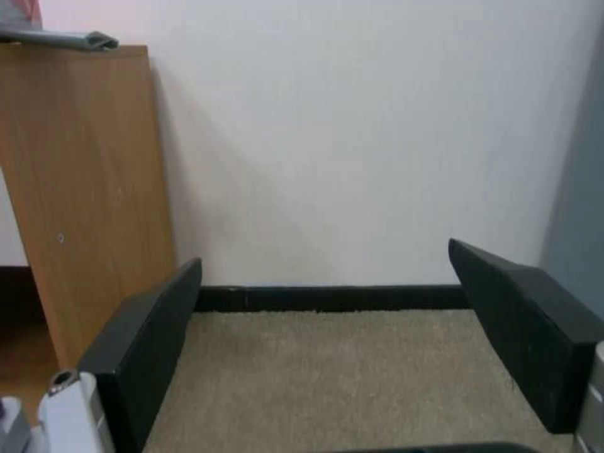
### the depth at pixel (165, 68)?
57.8 cm

### I need the actual distance from pixel (261, 92) to pixel (280, 108), not the on-screen one.
4.3 cm

### Looking at this photo, what's the depth of pixel (261, 92)?
59.5 cm

### Report the depth value at pixel (106, 85).
43.7 cm

### Is pixel (14, 141) nearer to the point the photo was taken from than pixel (387, 134)? True or false?
True

### What's the distance from my viewpoint to pixel (143, 116)?
54.7 cm

